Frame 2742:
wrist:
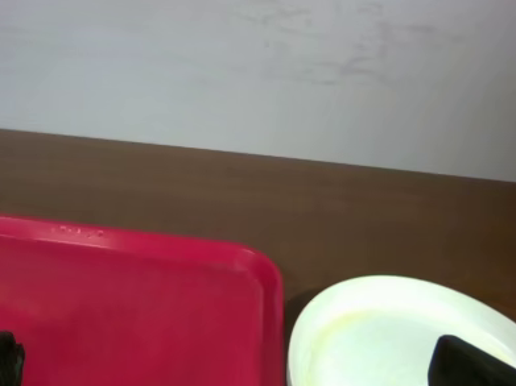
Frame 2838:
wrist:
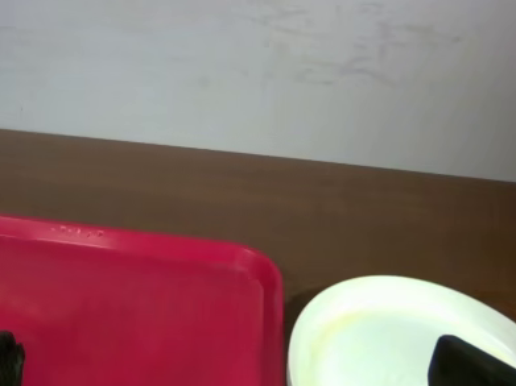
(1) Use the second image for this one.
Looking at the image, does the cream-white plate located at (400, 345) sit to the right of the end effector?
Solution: yep
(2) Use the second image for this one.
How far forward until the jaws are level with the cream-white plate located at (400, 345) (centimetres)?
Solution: 17.1 cm
